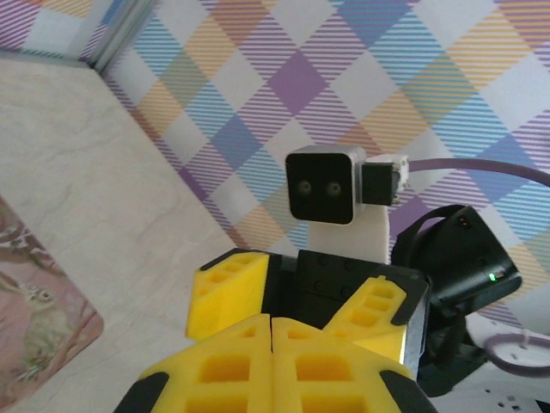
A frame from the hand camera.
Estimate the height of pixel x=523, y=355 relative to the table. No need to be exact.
Its height is 35 cm.
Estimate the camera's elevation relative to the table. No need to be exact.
The camera is at 39 cm.
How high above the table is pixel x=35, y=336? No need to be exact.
It's 9 cm up.
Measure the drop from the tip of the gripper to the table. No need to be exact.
The drop is 33 cm.
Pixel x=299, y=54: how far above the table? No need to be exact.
It's 33 cm up.
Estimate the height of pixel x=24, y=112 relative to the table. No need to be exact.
Its height is 0 cm.
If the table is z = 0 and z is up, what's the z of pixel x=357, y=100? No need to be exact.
It's 36 cm up.
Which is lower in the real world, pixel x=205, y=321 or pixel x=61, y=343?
Pixel x=61, y=343 is lower.
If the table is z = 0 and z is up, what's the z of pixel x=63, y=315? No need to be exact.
It's 9 cm up.
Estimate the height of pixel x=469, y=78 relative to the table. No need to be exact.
It's 52 cm up.
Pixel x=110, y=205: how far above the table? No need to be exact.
It's 0 cm up.
